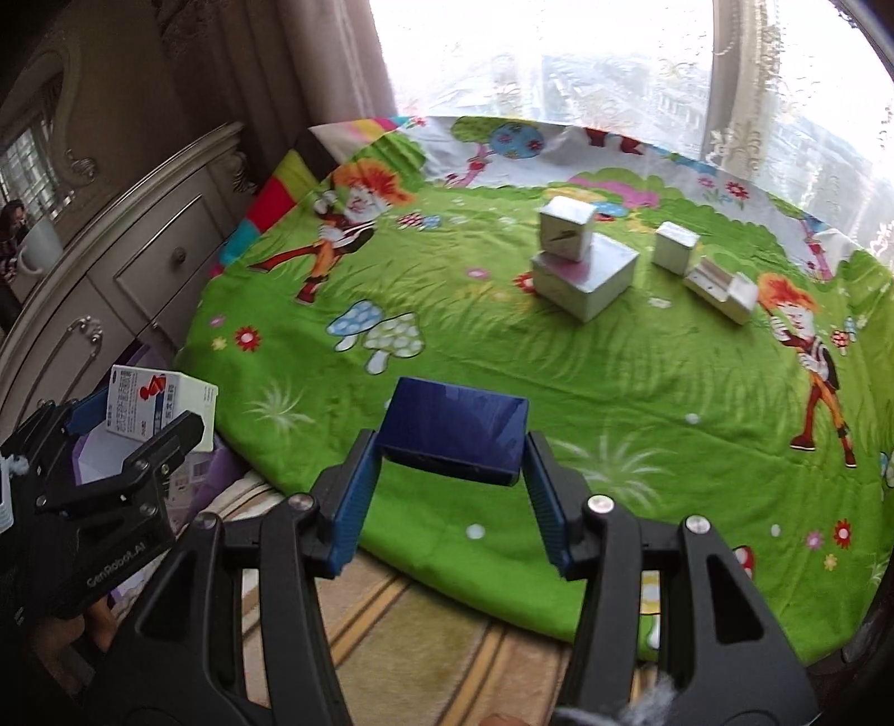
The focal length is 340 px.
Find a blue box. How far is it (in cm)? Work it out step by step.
Position in the image: (457, 432)
Edge pixels: (384, 419), (524, 443)
Apparent span = √((524 - 384)² + (443 - 419)²) = 142 px
True span ≈ 4.5 cm
Depth = focal length × true span / apparent span = 340 × 4.5 / 142 = 10.8 cm
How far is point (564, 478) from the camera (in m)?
0.083
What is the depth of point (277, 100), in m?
0.397
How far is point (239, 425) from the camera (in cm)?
24.9
